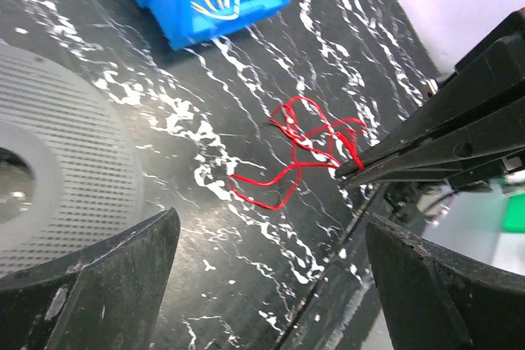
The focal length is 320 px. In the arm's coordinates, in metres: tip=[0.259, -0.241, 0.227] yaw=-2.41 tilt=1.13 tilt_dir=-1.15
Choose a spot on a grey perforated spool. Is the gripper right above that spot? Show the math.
Grey perforated spool: at (42, 116)
Spot straight below the gripper: (161, 222)
Offset right in the picture ≈ -0.104 m
Offset up in the picture ≈ 0.073 m
Picture right, in the arm's axes = (cos(yaw), sin(yaw)) = (cos(-2.41), sin(-2.41)) = (-0.744, -0.668)
Picture up, in the arm's axes = (-sin(yaw), cos(yaw)) = (0.668, -0.744)
Move = offset right × picture right + offset up × picture up = -0.104 × (-0.744, -0.668) + 0.073 × (0.668, -0.744) = (0.126, 0.015) m
New position = tip + move = (0.259, -0.241) + (0.126, 0.015) = (0.385, -0.226) m
Distance to move = √(0.126² + 0.015²) = 0.127 m
Lined up (within 0.02 m)? 0.127 ≥ 0.02, so no
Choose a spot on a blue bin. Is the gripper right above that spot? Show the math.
Blue bin: at (195, 21)
Spot straight below the gripper: (161, 222)
Offset right in the picture ≈ 0.005 m
Offset up in the picture ≈ 0.194 m
Picture right, in the arm's axes = (cos(yaw), sin(yaw)) = (cos(-2.41), sin(-2.41)) = (-0.744, -0.668)
Picture up, in the arm's axes = (-sin(yaw), cos(yaw)) = (0.668, -0.744)
Move = offset right × picture right + offset up × picture up = 0.005 × (-0.744, -0.668) + 0.194 × (0.668, -0.744) = (0.126, -0.148) m
New position = tip + move = (0.259, -0.241) + (0.126, -0.148) = (0.385, -0.389) m
Distance to move = √(0.126² + (-0.148)²) = 0.194 m
Lined up (within 0.02 m)? 0.194 ≥ 0.02, so no
